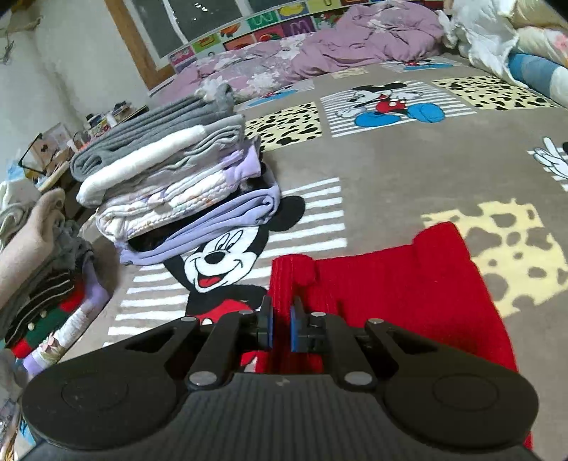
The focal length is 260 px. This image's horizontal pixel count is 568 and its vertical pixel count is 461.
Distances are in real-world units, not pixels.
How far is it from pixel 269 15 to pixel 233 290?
1467 mm

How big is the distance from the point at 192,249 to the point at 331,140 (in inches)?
11.42

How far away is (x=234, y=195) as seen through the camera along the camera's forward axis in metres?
0.335

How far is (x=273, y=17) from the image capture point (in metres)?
1.039

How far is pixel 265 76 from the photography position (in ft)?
3.264

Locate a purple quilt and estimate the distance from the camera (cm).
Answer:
(319, 53), 92.6 cm

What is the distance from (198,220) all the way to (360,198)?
0.206 m

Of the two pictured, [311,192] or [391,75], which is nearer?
[311,192]

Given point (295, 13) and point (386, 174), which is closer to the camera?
point (386, 174)

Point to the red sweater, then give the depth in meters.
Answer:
[408,294], 0.166 meters

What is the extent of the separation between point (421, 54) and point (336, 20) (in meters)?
0.582

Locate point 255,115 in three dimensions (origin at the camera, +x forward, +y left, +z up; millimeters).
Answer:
(748, 81, 381)

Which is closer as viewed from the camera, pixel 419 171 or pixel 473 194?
pixel 473 194

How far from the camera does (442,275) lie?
0.166 metres

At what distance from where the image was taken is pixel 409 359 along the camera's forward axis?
61mm

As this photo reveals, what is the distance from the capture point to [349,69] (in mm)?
890

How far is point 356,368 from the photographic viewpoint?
60mm

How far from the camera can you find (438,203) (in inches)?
9.56

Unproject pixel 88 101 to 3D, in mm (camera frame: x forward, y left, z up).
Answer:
(1364, 1422, 1020)
